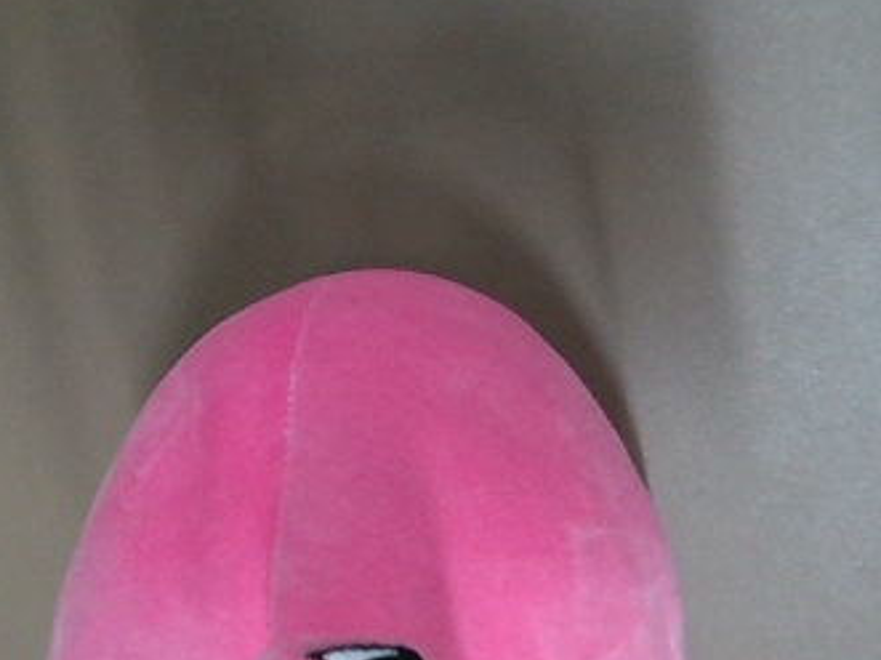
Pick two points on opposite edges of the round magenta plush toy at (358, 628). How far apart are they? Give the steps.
Real size ≈ 14.3 cm
Edge pixels: (57, 628), (680, 628)
Size in pixels = 680 − 57 = 623 px
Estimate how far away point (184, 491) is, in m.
0.216
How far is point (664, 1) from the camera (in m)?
0.277
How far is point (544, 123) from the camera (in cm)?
29.0
